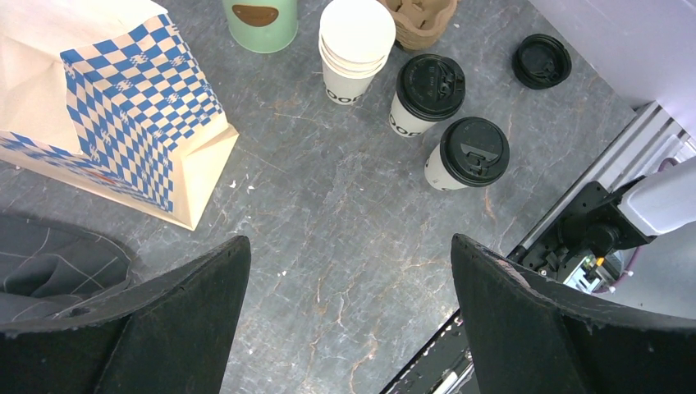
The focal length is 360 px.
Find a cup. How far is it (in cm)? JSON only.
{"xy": [467, 162], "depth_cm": 42.7}
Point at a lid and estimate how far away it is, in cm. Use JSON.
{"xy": [431, 82], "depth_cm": 44.0}
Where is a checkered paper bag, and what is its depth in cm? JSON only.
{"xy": [114, 125], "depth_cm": 28.2}
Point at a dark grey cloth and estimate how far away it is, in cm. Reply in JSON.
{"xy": [64, 266], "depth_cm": 41.7}
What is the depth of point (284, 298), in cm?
48.5
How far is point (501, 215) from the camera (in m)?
0.55
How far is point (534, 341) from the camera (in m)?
0.08
